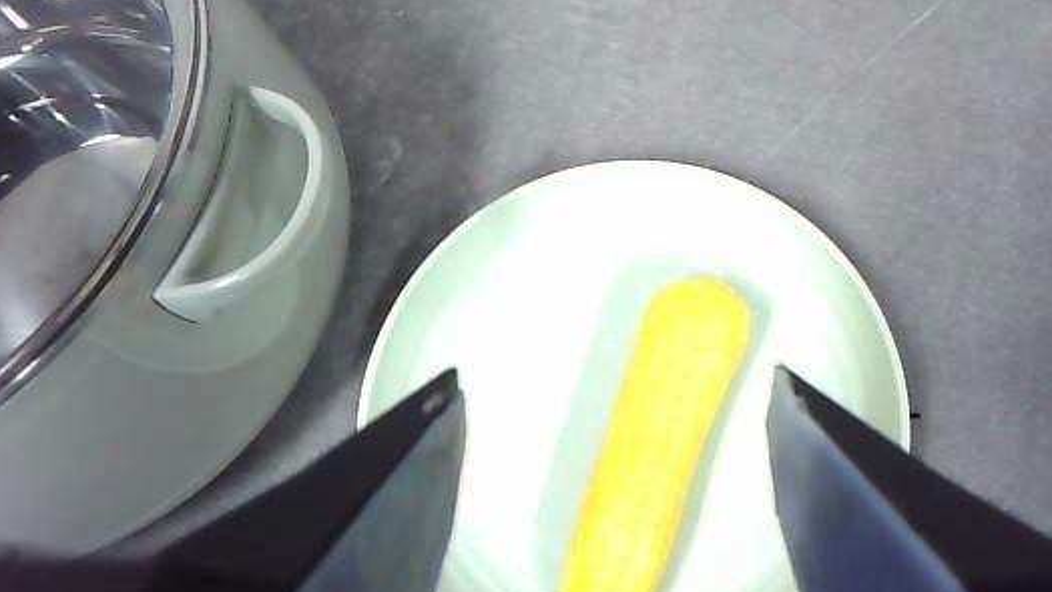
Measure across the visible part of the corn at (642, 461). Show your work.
Actual span: about 3.2 cm
Edge pixels: (601, 448), (691, 478)
Span in pixels = sqrt((691 - 601)^2 + (478 - 448)^2) = 95 px
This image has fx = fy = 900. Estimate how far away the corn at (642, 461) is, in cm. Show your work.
Depth = focal length * actual span / span in pixels = 900 * 3.2 / 95 = 30.3 cm
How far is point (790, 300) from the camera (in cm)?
35.5
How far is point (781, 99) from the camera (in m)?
0.404
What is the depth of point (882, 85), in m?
0.400
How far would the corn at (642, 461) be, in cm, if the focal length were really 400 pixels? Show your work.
Depth = focal length * actual span / span in pixels = 400 * 3.2 / 95 = 13.5 cm
